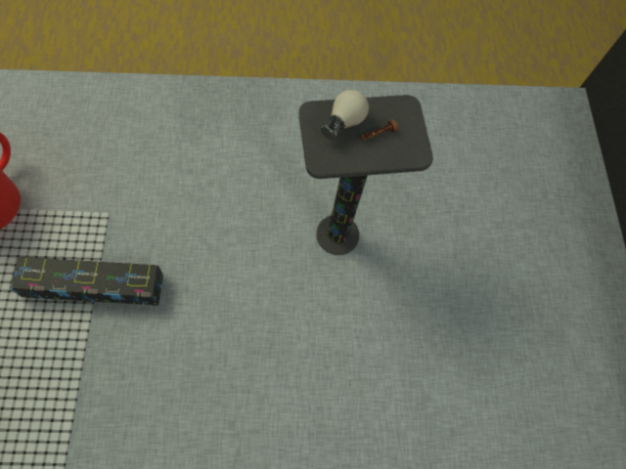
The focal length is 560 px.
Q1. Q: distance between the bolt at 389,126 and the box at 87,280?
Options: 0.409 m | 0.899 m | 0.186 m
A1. 0.409 m

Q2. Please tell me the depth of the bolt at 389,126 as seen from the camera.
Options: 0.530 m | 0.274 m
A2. 0.530 m

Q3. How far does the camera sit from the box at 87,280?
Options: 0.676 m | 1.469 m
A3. 0.676 m

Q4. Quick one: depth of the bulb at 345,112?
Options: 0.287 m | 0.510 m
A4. 0.510 m

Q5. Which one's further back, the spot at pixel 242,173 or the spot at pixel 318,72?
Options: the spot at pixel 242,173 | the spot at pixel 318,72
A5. the spot at pixel 318,72

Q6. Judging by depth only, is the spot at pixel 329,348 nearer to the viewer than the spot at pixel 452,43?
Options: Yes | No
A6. Yes

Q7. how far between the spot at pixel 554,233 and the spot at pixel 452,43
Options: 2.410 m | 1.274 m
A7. 1.274 m

